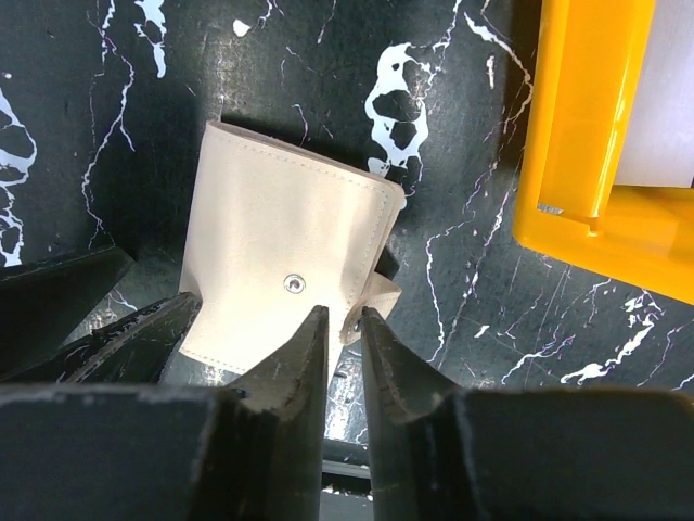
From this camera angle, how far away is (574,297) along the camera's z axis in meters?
0.19

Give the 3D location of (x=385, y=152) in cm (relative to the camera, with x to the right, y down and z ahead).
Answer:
(1.3, -4.4, 16.7)

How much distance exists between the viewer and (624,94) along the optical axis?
0.372 feet

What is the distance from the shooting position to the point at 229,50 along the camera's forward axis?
0.501 ft

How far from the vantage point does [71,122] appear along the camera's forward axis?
0.545 feet

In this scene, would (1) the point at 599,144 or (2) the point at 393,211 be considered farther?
(2) the point at 393,211

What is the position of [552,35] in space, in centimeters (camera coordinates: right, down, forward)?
(5.7, -6.5, 12.0)

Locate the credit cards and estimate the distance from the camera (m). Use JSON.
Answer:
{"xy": [664, 98], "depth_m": 0.140}

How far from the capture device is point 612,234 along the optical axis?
0.423 feet

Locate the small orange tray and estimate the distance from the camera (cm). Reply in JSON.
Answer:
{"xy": [564, 130], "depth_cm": 12.7}

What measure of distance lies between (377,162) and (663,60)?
100mm

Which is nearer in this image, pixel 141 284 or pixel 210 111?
pixel 210 111

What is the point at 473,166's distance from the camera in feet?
0.55

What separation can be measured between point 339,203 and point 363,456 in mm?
166

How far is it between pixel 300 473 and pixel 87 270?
0.496 ft

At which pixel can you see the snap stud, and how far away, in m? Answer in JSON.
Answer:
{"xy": [294, 283], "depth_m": 0.171}

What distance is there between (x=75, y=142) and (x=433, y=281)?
16.1 centimetres

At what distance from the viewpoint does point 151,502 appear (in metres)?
0.03

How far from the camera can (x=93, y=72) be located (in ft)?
0.52

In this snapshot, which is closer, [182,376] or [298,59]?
[298,59]
